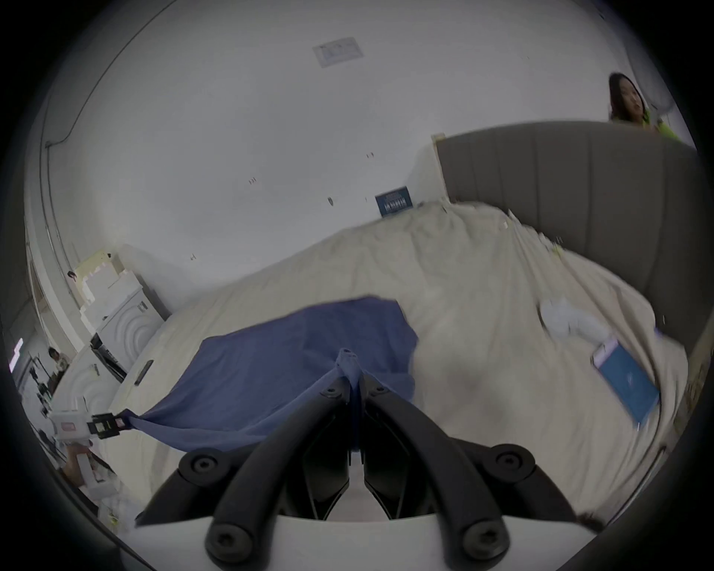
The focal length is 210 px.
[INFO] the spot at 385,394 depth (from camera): 8 cm
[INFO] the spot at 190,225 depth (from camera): 102 cm
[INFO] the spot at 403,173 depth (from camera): 98 cm
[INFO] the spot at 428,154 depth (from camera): 93 cm
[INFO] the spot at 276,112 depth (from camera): 78 cm
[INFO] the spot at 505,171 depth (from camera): 44 cm
